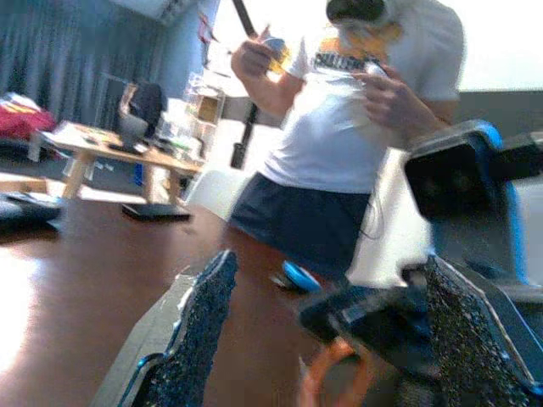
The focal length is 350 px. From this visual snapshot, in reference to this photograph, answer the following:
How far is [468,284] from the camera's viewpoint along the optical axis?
0.09m

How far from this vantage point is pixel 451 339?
3.54 inches

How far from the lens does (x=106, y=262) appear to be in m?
0.46

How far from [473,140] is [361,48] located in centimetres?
73.1

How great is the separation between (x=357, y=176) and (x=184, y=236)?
441 mm

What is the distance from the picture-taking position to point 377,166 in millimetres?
862

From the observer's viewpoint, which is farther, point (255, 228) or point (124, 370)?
point (255, 228)

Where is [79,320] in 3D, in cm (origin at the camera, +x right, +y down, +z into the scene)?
(-18.9, 11.4, 33.1)

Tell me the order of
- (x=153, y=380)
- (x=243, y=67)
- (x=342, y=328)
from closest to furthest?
1. (x=153, y=380)
2. (x=342, y=328)
3. (x=243, y=67)

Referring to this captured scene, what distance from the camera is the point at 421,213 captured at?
218 millimetres

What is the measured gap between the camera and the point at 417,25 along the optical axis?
773 millimetres

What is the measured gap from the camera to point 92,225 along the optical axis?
0.56 metres

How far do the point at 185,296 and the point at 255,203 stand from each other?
0.81 metres

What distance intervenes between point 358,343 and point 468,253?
0.11 meters

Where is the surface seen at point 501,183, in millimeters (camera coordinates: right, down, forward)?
(122, -10, 186)

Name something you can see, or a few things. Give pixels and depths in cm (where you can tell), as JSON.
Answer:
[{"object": "white shirt", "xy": [356, 109], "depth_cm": 81.3}, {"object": "orange key ring", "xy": [335, 383]}]

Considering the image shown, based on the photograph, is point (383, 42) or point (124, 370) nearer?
point (124, 370)

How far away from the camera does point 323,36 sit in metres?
0.89
